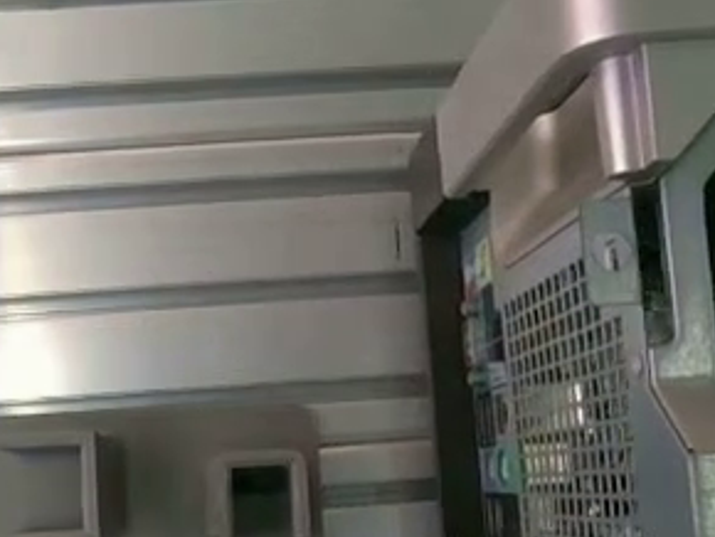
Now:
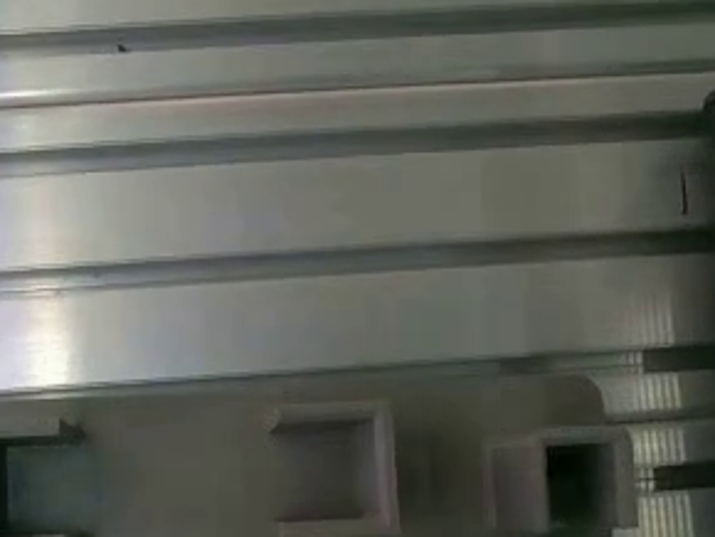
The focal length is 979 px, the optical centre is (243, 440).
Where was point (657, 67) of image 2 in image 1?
[376, 129]
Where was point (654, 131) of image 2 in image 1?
[369, 185]
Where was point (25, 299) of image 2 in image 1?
out of view
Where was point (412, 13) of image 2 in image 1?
[157, 82]
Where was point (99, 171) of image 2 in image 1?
out of view
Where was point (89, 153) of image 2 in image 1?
out of view
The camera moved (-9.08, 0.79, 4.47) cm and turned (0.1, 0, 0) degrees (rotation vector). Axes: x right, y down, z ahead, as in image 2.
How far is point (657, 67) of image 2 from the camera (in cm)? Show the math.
Match in image 1: (376, 129)
Lens distortion: small
Corrected for the turn = (376, 129) rotated by (-0.1, 0, 0) degrees = (376, 131)
Disparity in x = 376 - 657 = -281 px
Pixels from centre = 376 - 243 = 133 px
Depth = (focal length * move right - pixels from centre * move ahead) / disparity = (979 * (-9.08) - 133 * 4.47) / (-281) = (-8889.32 - 594.51) / (-281) = -9483.83 / (-281) = 33.8 cm
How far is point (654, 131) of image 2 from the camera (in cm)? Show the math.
Match in image 1: (369, 185)
Lens distortion: small
Corrected for the turn = (369, 185) rotated by (-0.1, 0, 0) degrees = (369, 187)
Disparity in x = 369 - 654 = -285 px
Pixels from centre = 369 - 243 = 126 px
Depth = (focal length * move right - pixels from centre * move ahead) / disparity = (979 * (-9.08) - 126 * 4.47) / (-285) = (-8889.32 - 563.22) / (-285) = -9452.54 / (-285) = 33.2 cm
